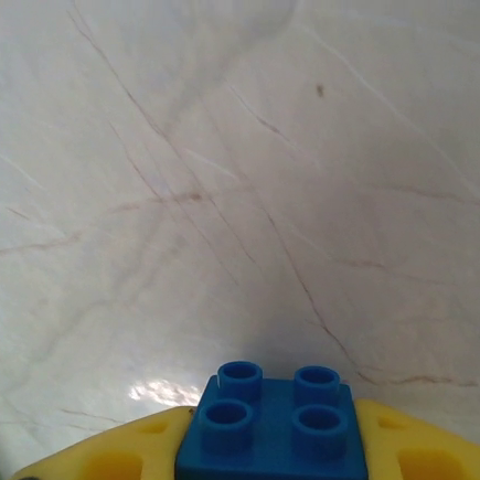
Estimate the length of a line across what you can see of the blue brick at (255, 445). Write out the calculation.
Actual span ≈ 3.0 cm
Edge pixels: (181, 445), (361, 445)
Apparent span = 361 − 181 = 180 px
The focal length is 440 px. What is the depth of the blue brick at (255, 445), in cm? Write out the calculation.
Distance = focal length × actual span / apparent span = 440 × 3.0 / 180 = 7.3 cm
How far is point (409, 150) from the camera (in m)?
0.088
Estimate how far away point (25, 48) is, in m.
0.107
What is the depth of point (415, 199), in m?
0.089
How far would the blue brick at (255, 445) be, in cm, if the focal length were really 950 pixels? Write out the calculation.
Distance = focal length × actual span / apparent span = 950 × 3.0 / 180 = 15.8 cm
